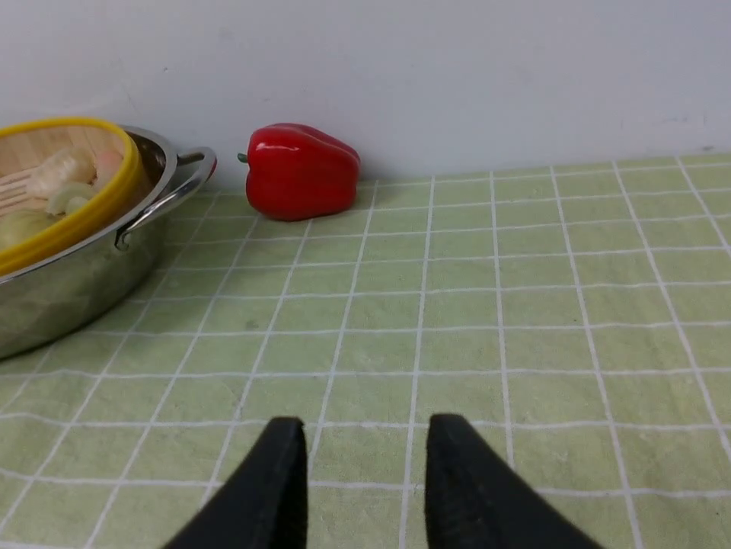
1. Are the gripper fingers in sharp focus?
No, the dark fingers at the bottom edge look blurry.
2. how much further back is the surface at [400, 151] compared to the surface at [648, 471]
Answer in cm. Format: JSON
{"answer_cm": 26.4}
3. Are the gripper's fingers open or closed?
Open
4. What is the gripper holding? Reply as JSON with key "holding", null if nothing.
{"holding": null}
